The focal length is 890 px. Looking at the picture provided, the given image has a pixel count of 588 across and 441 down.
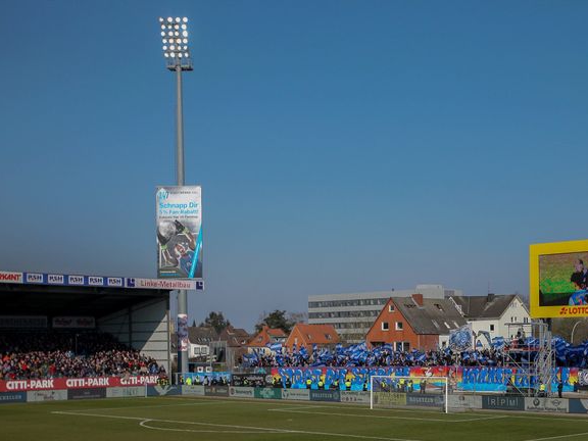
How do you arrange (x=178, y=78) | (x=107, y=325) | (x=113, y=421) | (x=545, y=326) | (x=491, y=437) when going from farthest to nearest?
(x=107, y=325), (x=178, y=78), (x=545, y=326), (x=113, y=421), (x=491, y=437)

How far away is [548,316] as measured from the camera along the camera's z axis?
5193 cm

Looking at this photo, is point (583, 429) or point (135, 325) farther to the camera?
point (135, 325)

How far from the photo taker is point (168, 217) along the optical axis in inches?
2452

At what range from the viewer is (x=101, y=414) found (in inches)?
1948

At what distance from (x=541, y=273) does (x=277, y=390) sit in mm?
19244

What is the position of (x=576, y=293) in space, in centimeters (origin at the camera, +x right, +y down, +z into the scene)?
(1607, 416, 5066)

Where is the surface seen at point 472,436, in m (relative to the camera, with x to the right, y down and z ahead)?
(7.12, 8.63, 35.64)

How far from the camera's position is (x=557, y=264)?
51.6m

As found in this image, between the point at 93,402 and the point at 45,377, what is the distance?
7.12 m

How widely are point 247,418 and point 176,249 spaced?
1910 cm

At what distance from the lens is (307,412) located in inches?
1934

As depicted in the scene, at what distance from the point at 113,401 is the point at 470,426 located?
29073mm

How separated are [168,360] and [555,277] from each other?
34.5 metres

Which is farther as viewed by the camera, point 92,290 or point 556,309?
point 92,290

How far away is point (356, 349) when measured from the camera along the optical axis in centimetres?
7274

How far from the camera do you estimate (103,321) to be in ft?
260

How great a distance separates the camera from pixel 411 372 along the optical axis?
2475 inches

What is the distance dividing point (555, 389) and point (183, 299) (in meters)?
28.1

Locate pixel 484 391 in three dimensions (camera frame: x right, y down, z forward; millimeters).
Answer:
(12797, 11494, 59897)

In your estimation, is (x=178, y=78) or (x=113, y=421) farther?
(x=178, y=78)

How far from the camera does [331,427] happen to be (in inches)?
1606

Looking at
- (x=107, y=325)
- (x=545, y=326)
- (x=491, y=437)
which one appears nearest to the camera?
(x=491, y=437)
